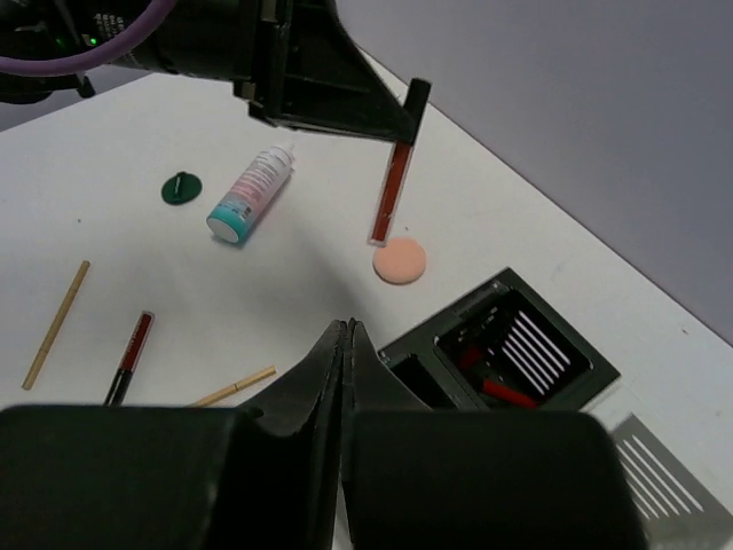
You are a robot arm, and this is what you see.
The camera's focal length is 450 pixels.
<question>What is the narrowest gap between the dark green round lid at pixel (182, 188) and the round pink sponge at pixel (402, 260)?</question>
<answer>24.8 cm</answer>
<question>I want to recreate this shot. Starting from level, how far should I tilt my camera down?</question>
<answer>57 degrees</answer>
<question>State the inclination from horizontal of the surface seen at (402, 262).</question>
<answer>2 degrees</answer>
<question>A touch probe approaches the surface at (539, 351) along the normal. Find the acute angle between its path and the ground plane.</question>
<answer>1 degree</answer>
